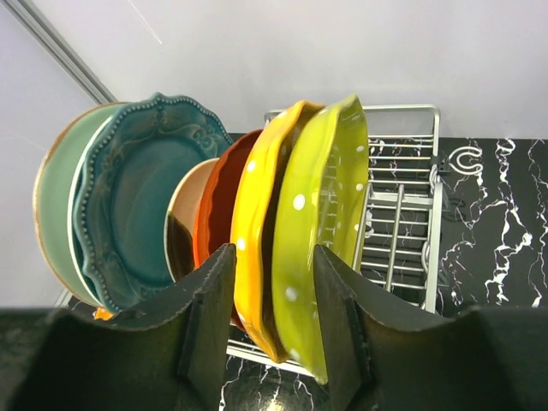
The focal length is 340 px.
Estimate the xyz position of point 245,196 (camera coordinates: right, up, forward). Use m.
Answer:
(-0.018, 0.007, 0.186)

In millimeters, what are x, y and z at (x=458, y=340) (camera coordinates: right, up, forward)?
(21, -15, 39)

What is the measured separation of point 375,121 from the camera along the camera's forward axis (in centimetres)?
58.6

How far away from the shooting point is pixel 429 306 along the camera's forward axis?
0.232 meters

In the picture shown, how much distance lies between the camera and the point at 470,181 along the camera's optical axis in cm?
53.3

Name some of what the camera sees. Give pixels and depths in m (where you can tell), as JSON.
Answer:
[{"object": "yellow-green plate", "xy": [330, 188]}, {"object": "cream plate", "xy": [181, 223], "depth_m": 0.283}, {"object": "pale green plate", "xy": [56, 197], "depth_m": 0.233}, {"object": "orange plate", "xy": [257, 197], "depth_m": 0.181}, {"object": "red-orange plate", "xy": [218, 205], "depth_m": 0.221}, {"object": "teal plate", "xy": [141, 205], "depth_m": 0.278}]

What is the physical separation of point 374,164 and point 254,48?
0.931ft

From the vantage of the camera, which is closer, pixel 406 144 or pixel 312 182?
pixel 312 182

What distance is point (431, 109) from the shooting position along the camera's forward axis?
1.706 feet

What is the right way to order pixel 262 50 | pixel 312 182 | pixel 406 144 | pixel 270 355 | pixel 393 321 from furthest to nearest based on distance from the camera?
pixel 406 144 > pixel 262 50 > pixel 270 355 > pixel 312 182 > pixel 393 321

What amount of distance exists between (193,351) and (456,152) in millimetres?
601

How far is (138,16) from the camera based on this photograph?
544 millimetres

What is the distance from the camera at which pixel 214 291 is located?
10.2 centimetres

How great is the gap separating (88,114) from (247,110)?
0.434 m

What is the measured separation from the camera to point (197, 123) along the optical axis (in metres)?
0.315

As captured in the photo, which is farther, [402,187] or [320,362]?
[402,187]

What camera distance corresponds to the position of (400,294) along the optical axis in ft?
1.560

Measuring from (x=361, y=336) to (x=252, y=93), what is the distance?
61.5 cm
